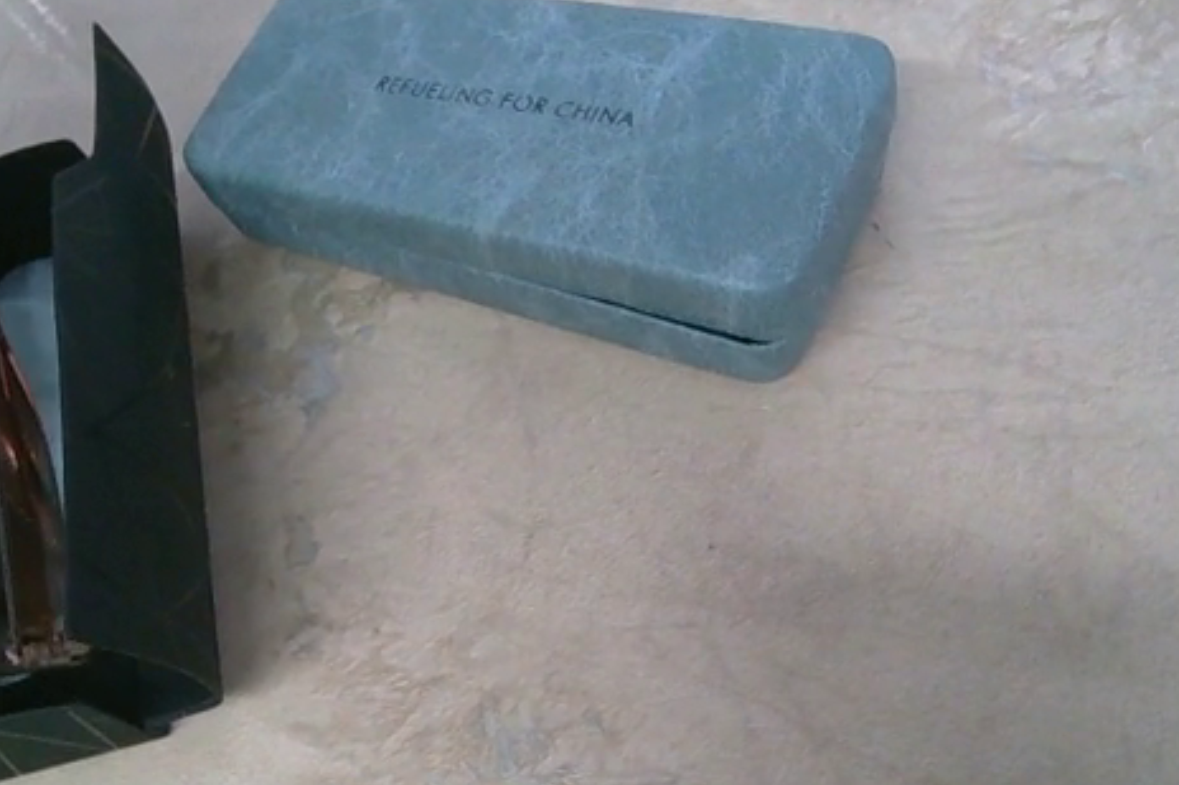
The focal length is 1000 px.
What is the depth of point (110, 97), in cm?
22.9
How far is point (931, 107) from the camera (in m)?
0.23
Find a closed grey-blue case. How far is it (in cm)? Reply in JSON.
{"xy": [550, 156], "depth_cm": 21.0}
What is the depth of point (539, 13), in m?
0.23
